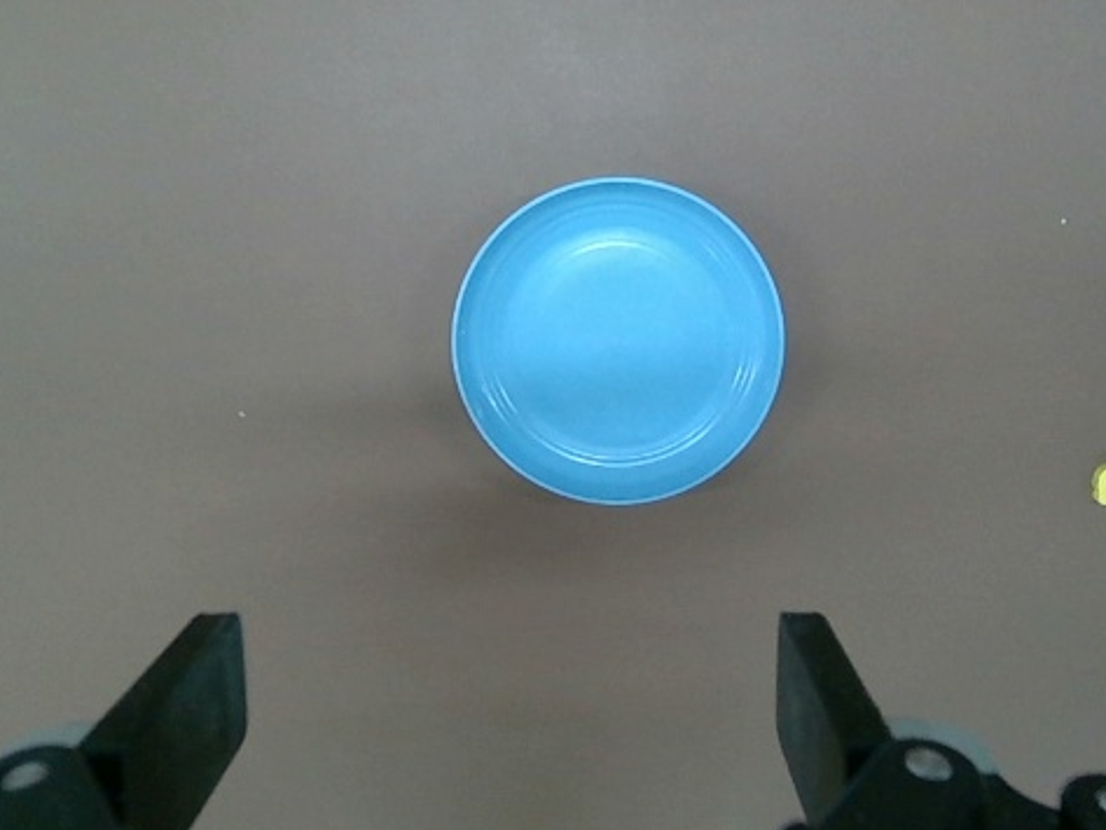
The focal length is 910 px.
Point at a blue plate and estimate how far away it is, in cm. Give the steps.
Position in the image: (618, 309)
Edges: (452, 341), (782, 341)
Size in pixels = 782 - 452 = 330 px
Real size ~ 19.7 cm
Depth = focal length * real size / size in pixels = 910 * 19.7 / 330 = 54.3 cm
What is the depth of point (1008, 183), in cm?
55.6
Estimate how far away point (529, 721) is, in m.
0.592
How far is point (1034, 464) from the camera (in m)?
0.574
